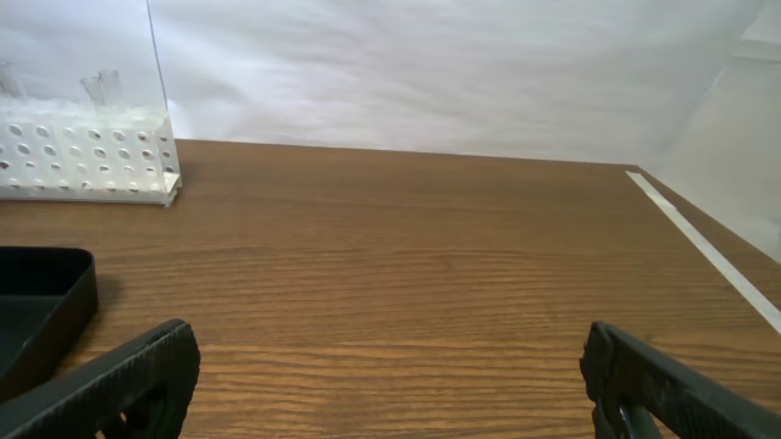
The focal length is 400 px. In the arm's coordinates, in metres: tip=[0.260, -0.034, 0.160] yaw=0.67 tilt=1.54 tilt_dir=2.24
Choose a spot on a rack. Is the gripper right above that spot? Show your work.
Rack: pixel (86, 151)
Where the gripper would land: below the picture
Offset right in the picture ≈ -0.296 m
Offset up in the picture ≈ 0.297 m
Picture right, in the arm's axes = (cos(yaw), sin(yaw)) = (cos(0.67), sin(0.67)) = (0.784, 0.621)
Picture up, in the arm's axes = (-sin(yaw), cos(yaw)) = (-0.621, 0.784)
Move = offset right × picture right + offset up × picture up = -0.296 × (0.784, 0.621) + 0.297 × (-0.621, 0.784) = (-0.417, 0.049) m
New position = tip + move = (0.260, -0.034) + (-0.417, 0.049) = (-0.157, 0.015) m
Distance to move = √((-0.417)² + 0.049²) = 0.420 m
Lined up (within 0.02 m)? 0.420 ≥ 0.02, so no
